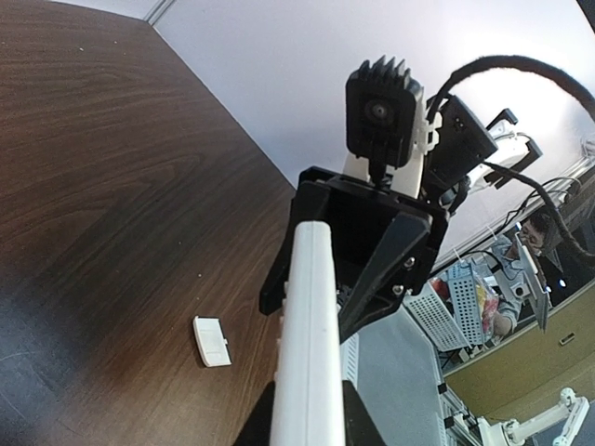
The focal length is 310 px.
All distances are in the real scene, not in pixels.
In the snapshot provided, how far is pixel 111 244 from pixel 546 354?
9.540 feet

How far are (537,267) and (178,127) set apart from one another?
792mm

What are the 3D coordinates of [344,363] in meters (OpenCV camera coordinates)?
(0.059, 0.199, 0.442)

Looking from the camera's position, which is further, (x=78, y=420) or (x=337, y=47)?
(x=337, y=47)

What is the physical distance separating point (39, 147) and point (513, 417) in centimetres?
294.0

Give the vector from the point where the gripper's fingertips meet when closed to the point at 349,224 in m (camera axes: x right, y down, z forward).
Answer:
(0.025, -0.058, 0.096)

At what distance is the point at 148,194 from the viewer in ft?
1.060

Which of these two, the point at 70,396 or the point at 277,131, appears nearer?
the point at 70,396

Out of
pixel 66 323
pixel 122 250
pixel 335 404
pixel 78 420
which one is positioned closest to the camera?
pixel 335 404

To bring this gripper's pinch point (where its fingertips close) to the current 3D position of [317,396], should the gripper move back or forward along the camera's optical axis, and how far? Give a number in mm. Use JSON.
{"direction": "back", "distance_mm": 30}

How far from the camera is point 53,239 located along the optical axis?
0.198 metres

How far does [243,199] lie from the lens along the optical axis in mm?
499

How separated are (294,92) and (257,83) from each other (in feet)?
0.304

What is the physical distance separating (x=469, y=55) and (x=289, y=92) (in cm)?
44.2

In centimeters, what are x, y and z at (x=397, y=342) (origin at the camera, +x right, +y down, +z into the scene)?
(21.3, 25.6, 67.5)

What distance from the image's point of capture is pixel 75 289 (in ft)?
0.639

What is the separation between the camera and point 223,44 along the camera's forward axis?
2.132 ft

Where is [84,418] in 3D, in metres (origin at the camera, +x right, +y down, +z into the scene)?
(-0.146, 0.123, 0.145)

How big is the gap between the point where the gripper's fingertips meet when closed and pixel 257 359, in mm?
243

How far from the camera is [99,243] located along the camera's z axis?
9.29 inches

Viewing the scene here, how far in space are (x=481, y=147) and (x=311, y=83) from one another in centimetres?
55.7

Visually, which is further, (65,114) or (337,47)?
(337,47)

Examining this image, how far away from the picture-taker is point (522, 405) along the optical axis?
1.828 m

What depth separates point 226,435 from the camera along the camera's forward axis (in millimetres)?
225

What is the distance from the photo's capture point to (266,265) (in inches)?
17.34

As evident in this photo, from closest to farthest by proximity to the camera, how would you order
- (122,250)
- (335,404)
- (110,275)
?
(335,404), (110,275), (122,250)

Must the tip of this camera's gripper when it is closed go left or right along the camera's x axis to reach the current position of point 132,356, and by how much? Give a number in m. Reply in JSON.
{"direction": "left", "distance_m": 0.136}
